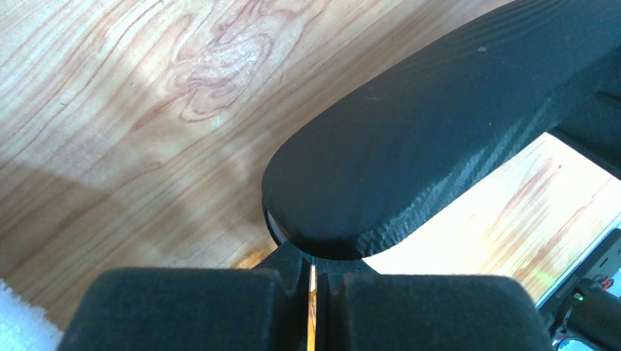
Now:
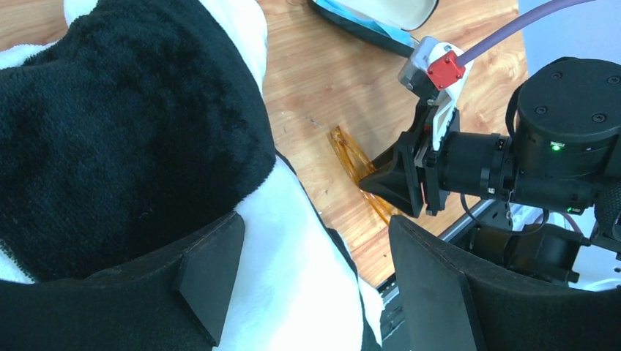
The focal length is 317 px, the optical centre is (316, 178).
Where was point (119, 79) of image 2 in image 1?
out of view
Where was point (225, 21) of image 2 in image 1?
out of view
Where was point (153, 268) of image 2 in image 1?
on the gripper
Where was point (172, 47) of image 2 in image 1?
out of view
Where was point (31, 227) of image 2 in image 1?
out of view
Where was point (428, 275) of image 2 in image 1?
on the gripper
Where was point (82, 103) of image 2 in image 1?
out of view
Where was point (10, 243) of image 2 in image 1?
out of view
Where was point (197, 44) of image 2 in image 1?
out of view
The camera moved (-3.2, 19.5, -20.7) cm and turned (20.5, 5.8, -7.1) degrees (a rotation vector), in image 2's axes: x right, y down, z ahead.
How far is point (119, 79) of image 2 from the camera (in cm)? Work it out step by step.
In image 1: out of view, so can't triangulate
Depth by eye ≈ 13.8 cm
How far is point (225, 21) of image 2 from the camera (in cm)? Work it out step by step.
In image 1: out of view, so can't triangulate
Depth by eye ≈ 20.5 cm
